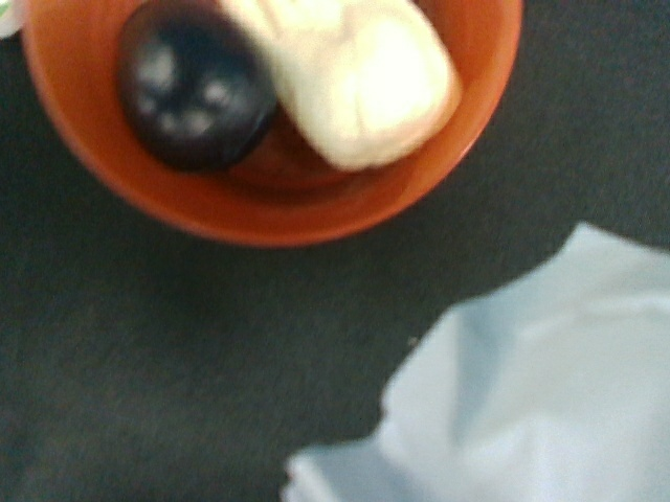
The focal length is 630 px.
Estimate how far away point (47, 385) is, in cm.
20.4
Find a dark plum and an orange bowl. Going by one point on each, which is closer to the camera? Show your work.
Dark plum: pixel (194, 83), depth ≈ 16.1 cm
Orange bowl: pixel (283, 198), depth ≈ 19.4 cm
Compare the depths: 16.1 < 19.4
Closer to the camera: dark plum
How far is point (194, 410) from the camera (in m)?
0.203
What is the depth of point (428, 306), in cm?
20.1
